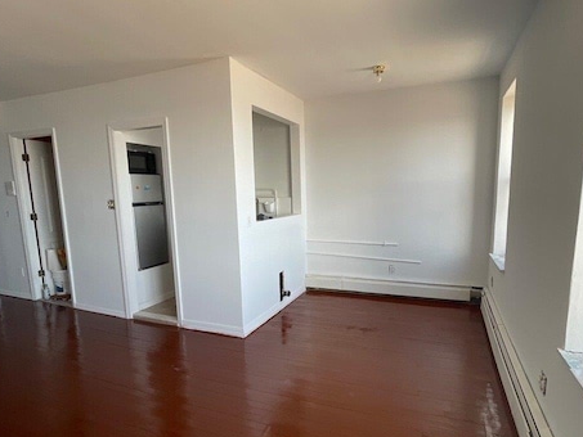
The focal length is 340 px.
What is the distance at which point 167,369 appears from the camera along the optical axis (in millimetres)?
2693

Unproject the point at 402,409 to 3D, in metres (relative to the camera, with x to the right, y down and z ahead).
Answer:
(0.71, 1.22, 2.05)

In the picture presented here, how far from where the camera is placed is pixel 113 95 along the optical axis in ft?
12.1

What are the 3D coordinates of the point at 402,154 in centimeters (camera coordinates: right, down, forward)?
(135, -75, 415)

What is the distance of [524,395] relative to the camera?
175 cm

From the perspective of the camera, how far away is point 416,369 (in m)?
2.51

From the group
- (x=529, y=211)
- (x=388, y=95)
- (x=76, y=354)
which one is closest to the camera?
(x=529, y=211)

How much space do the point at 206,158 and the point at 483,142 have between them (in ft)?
9.72

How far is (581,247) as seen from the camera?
128 centimetres

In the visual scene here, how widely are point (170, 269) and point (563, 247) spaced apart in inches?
164

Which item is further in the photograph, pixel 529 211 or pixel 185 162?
pixel 185 162

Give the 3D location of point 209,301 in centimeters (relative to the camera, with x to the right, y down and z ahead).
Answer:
(-80, 83, 339)

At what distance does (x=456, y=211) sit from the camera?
3925mm

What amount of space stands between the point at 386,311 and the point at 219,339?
1.84 metres

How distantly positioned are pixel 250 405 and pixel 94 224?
289 centimetres

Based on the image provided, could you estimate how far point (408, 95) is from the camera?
4065 millimetres

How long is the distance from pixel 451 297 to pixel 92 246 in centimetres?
425

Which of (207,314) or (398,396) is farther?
(207,314)

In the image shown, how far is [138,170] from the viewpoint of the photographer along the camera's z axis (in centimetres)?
412

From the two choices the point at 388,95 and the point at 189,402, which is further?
the point at 388,95

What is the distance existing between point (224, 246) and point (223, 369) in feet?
3.64

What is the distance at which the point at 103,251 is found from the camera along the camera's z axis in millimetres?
3977

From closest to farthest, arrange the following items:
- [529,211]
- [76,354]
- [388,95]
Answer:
1. [529,211]
2. [76,354]
3. [388,95]
